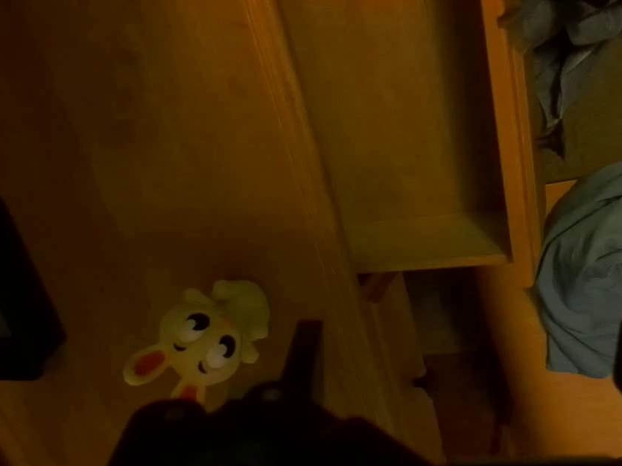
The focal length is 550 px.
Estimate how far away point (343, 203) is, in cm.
54.8
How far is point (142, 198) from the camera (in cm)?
42.9
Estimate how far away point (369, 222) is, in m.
0.54
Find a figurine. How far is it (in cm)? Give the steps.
Pixel: (210, 336)
Opposite edges: (166, 313), (237, 370)
Size in the image = √((237 − 166)² + (370 − 313)²) = 91 px
Actual size ≈ 6.0 cm
Depth = focal length × actual size ÷ size in the image = 550 × 6.0 ÷ 91 = 36.3 cm
